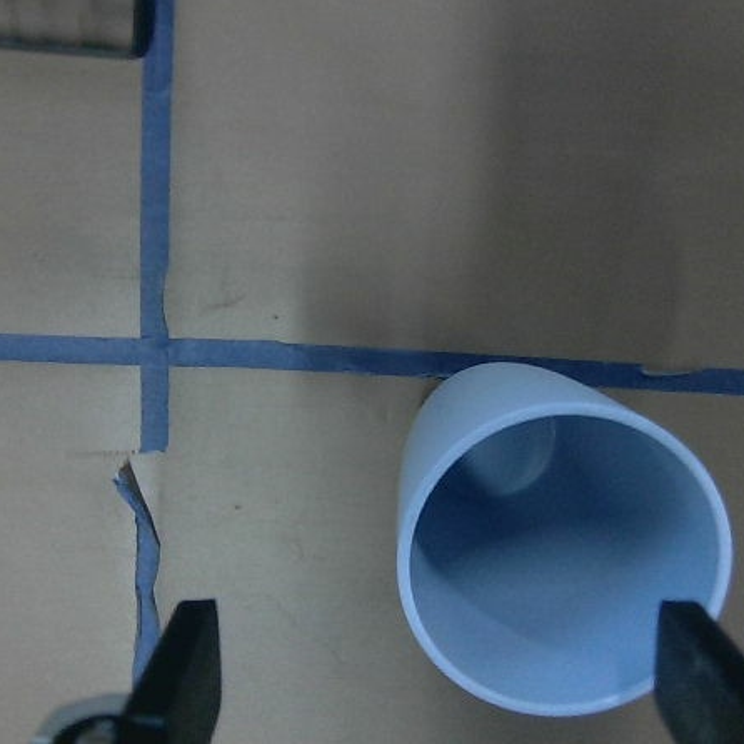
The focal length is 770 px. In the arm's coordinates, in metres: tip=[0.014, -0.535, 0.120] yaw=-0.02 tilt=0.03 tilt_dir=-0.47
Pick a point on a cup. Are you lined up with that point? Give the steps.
Cup: at (556, 514)
Going straight down, the gripper lands at: (423, 575)
Offset right in the picture ≈ 0.052 m
Offset up in the picture ≈ -0.014 m, after correcting for the viewing angle (in raw pixels, the point is above the landing spot)
Picture right, in the arm's axes = (cos(yaw), sin(yaw)) = (cos(-0.02), sin(-0.02)) = (1.000, -0.020)
Picture up, in the arm's axes = (-sin(yaw), cos(yaw)) = (0.020, 1.000)
Move = offset right * picture right + offset up * picture up = 0.052 * (1.000, -0.020) + (-0.014) * (0.020, 1.000) = (0.052, -0.015) m
New position = tip + move = (0.014, -0.535) + (0.052, -0.015) = (0.066, -0.550) m
Length of the move = sqrt(0.052^2 + (-0.015)^2) = 0.054 m
Lined up (within 0.02 m)? 0.054 >= 0.02, so no
